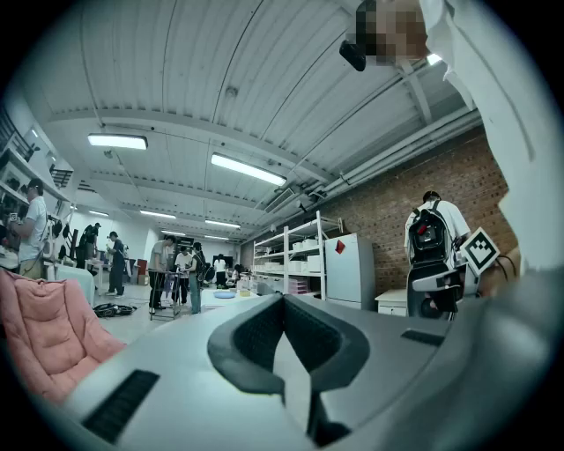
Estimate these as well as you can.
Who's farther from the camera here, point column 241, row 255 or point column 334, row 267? From the camera's viewpoint, the farther of point column 241, row 255 and point column 334, row 267 is point column 241, row 255.
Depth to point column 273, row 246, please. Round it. By my estimate, point column 273, row 246 is 4.5 metres from the camera.
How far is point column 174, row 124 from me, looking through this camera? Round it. Along the camera's viewing axis, point column 174, row 124 is 1.2 metres out.
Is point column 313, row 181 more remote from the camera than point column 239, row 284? no
